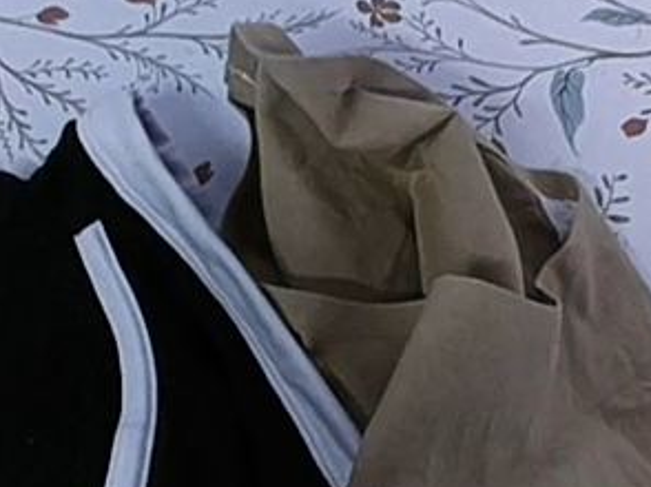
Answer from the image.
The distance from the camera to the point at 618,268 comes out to 20.1 centimetres.
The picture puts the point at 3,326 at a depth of 18.6 centimetres.
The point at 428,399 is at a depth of 14.3 centimetres.
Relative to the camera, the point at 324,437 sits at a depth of 17.1 centimetres.
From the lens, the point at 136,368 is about 18.3 centimetres away.
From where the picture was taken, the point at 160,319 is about 18.9 centimetres away.
